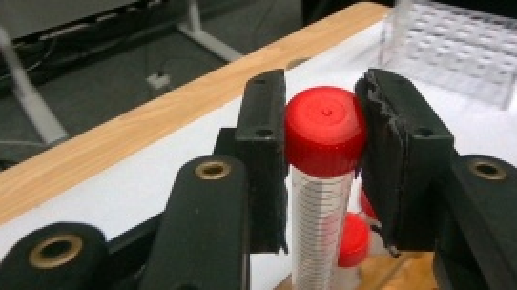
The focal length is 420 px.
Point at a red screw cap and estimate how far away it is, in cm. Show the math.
Pixel: (355, 243)
Edge pixels: (351, 266), (358, 219)
Size in pixels = sqrt((358 - 351)^2 + (266 - 219)^2) = 48 px
True size: about 1.9 cm
Distance from the camera = focal length * true size / size in pixels = 420 * 1.9 / 48 = 16.6 cm
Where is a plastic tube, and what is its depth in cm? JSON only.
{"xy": [323, 113], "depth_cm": 9.3}
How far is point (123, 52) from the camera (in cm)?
188.0
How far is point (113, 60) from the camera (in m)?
1.828
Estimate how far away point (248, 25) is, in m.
2.058
